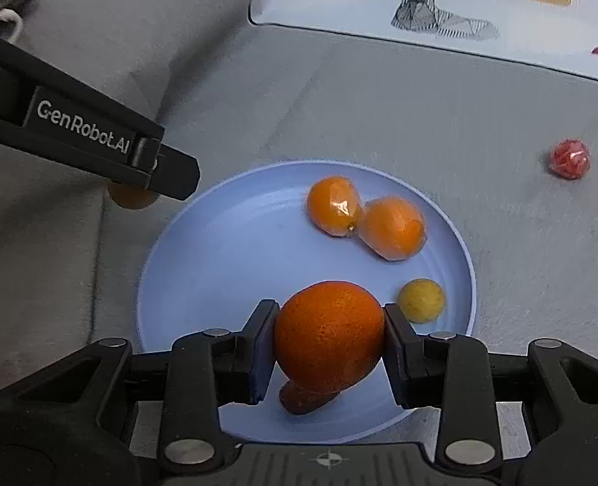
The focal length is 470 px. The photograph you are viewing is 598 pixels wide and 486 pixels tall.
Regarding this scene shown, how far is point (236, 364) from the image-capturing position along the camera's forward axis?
10.0 centimetres

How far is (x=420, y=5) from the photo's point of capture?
50.7 cm

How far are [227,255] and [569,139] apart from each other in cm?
27.5

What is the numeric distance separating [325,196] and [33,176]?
0.199 meters

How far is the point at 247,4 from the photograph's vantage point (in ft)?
1.588

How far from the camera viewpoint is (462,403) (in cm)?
7.2

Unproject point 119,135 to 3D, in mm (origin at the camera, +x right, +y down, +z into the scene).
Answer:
(-47, -27, 115)

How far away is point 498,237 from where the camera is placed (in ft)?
1.010

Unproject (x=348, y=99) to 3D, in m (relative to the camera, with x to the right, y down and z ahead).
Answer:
(0.045, -0.131, 0.419)

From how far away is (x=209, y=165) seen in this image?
0.383 meters

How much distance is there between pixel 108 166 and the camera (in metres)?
0.114

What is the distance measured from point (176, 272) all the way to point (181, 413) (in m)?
0.241

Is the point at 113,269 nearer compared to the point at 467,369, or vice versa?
the point at 467,369

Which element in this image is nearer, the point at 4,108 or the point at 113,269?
the point at 4,108

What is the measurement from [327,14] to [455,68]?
7.10 inches

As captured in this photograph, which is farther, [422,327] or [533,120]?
[533,120]

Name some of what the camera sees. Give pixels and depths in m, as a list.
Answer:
- orange [329,337]: 0.122 m

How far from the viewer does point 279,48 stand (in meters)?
0.486
